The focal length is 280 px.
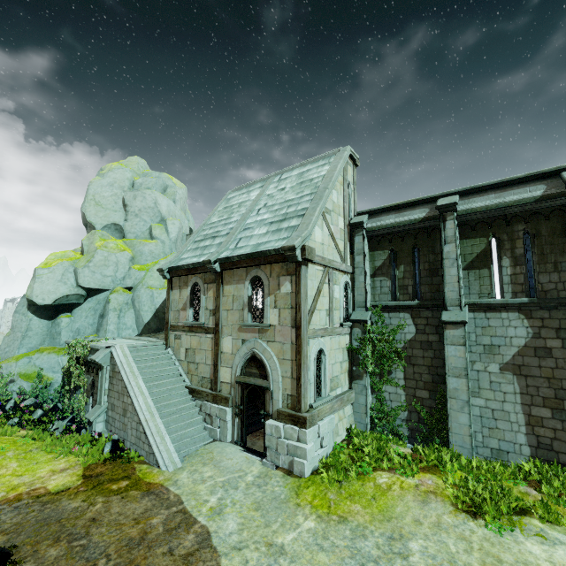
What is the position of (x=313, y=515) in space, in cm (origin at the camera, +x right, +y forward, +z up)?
(80, 745, -611)

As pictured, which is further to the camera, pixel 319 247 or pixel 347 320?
pixel 347 320

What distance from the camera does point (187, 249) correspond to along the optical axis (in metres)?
15.5

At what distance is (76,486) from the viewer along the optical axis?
340 inches

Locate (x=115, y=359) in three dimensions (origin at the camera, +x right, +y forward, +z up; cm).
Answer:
(-730, 1233, -333)

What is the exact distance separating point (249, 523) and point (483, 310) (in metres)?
10.4

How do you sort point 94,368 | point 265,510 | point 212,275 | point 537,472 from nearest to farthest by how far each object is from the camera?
1. point 265,510
2. point 537,472
3. point 212,275
4. point 94,368

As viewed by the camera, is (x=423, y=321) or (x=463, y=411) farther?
(x=423, y=321)

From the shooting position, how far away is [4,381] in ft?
52.1

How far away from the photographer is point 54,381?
1711 centimetres

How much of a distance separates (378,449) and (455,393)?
3420 millimetres

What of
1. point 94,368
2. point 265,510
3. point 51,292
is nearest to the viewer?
point 265,510

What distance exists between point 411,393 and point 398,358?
1.41m

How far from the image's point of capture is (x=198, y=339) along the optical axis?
13.2 metres

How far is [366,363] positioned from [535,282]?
21.7 feet

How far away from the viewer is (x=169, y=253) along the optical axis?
73.0ft

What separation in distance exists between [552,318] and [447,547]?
7773 mm

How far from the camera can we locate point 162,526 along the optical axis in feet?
23.1

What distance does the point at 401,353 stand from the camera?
11.9 m

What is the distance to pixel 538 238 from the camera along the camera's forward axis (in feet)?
32.5

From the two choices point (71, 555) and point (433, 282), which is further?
point (433, 282)

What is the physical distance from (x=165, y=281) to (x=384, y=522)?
1828 centimetres

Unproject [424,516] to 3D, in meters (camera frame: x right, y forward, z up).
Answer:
(3.63, 7.27, -5.99)
